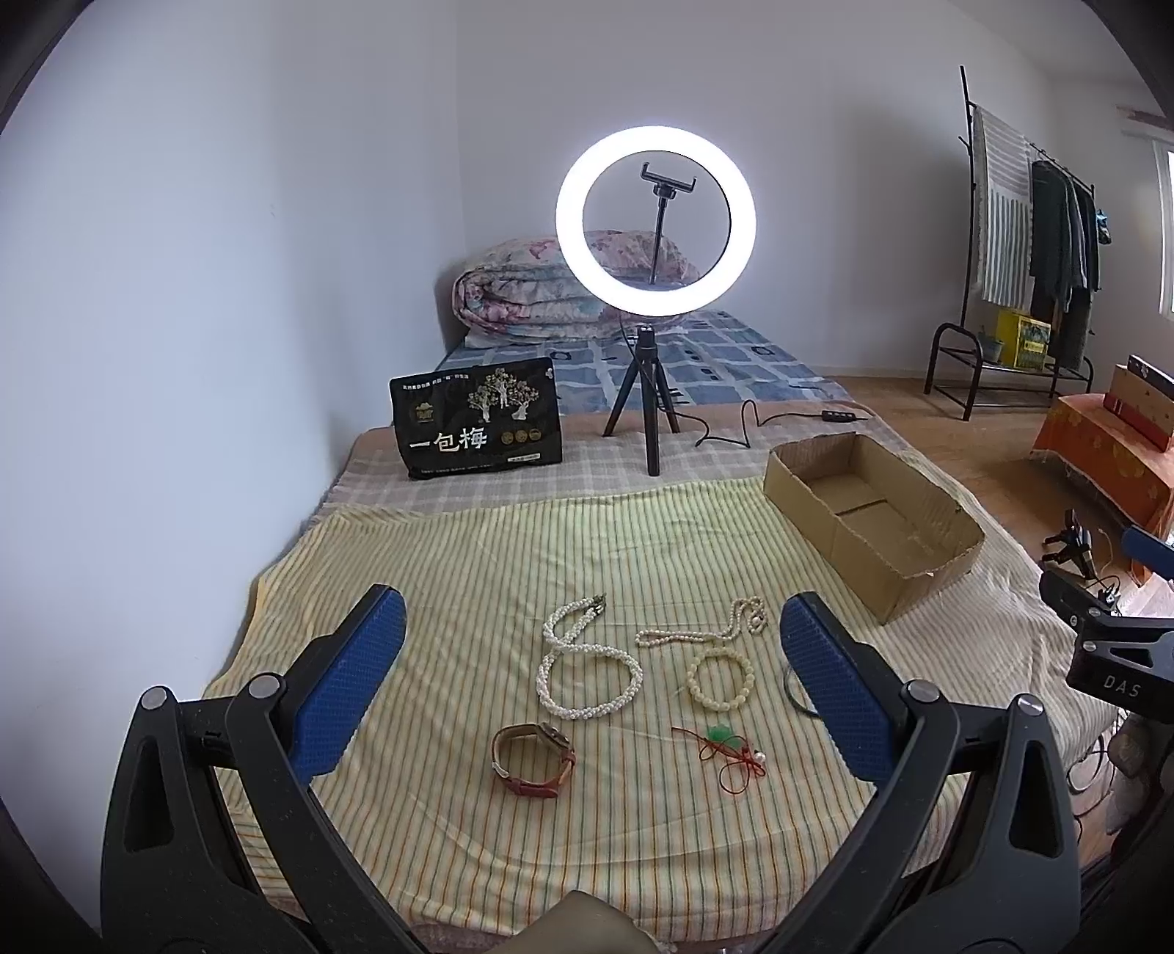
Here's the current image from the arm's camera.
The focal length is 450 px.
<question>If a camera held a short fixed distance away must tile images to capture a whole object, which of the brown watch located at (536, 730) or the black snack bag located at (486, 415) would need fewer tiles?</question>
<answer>The brown watch</answer>
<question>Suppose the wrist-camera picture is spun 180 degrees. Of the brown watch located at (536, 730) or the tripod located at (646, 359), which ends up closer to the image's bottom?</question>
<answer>The tripod</answer>
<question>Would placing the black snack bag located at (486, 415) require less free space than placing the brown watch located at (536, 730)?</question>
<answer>No</answer>
